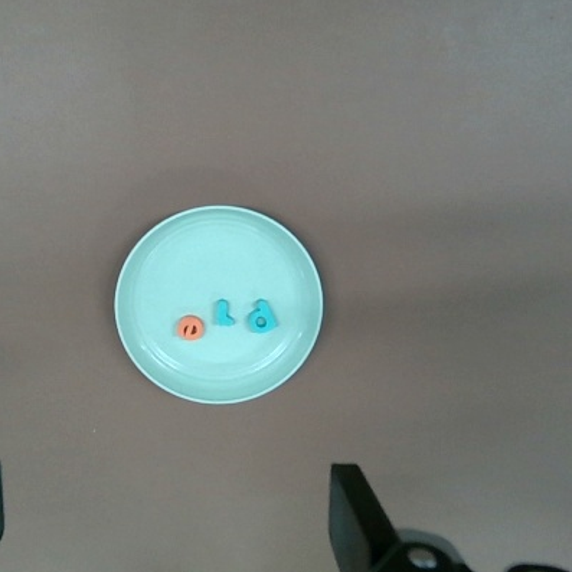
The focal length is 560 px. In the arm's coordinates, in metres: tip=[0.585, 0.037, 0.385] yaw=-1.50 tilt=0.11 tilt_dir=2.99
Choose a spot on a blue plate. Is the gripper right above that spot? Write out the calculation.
Blue plate: at (228, 267)
Spot straight below the gripper: (202, 245)
Gap right in the picture ≈ 0.026 m
Gap up in the picture ≈ -0.022 m
Picture right, in the arm's axes = (cos(yaw), sin(yaw)) = (cos(-1.50), sin(-1.50)) = (0.071, -0.997)
Picture up, in the arm's axes = (-sin(yaw), cos(yaw)) = (0.997, 0.071)
Move = gap right · picture right + gap up · picture up = 0.026 · (0.071, -0.997) + (-0.022) · (0.997, 0.071) = (-0.020, -0.027) m
Target = tip + move = (0.585, 0.037) + (-0.020, -0.027) = (0.565, 0.010) m
Distance to move = √((-0.020)² + (-0.027)²) = 0.034 m
Lined up (within 0.02 m)? 0.034 ≥ 0.02, so no
